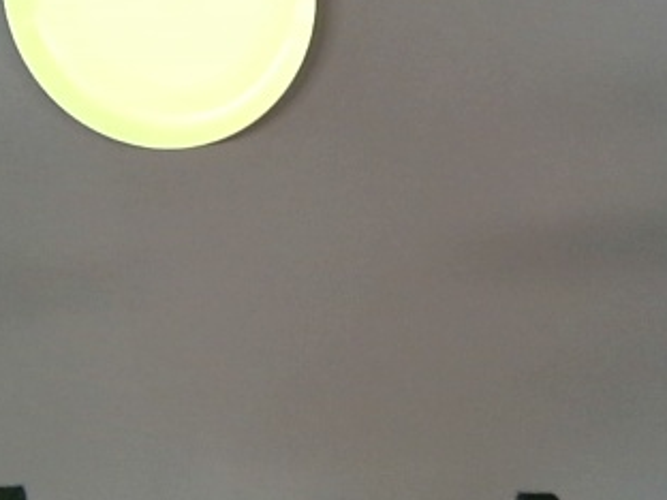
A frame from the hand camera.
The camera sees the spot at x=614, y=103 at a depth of 20 in.
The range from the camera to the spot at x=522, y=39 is 20 in.
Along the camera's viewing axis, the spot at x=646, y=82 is 20 in out.
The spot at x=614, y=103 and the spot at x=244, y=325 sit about 11 in from each other.
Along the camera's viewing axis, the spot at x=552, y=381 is 23 in out.
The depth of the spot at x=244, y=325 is 23 in.
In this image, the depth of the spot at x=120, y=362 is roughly 23 in.
